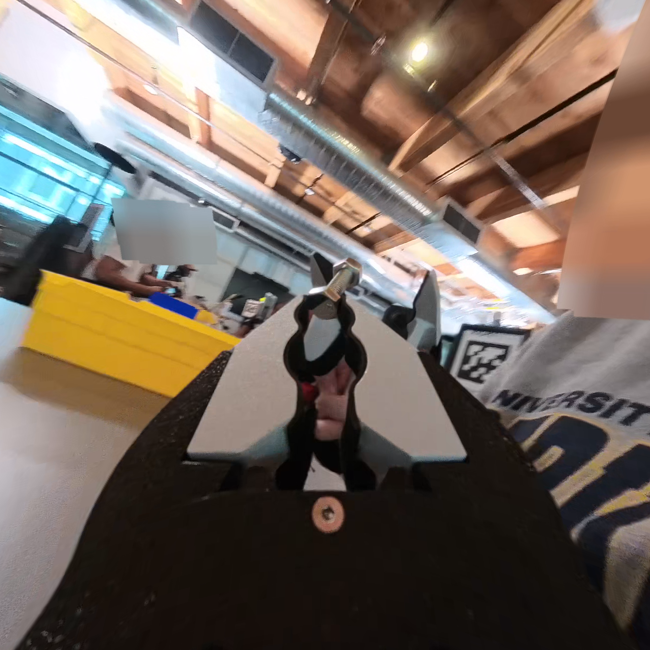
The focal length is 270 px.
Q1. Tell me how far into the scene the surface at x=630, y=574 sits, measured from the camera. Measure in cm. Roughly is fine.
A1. 14

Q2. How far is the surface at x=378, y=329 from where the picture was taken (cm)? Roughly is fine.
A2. 11

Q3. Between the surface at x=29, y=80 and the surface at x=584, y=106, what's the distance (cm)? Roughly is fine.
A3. 582

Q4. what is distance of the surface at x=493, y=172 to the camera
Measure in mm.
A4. 3172

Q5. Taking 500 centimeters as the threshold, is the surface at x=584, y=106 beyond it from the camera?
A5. no

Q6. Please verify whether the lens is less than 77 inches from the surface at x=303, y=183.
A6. no

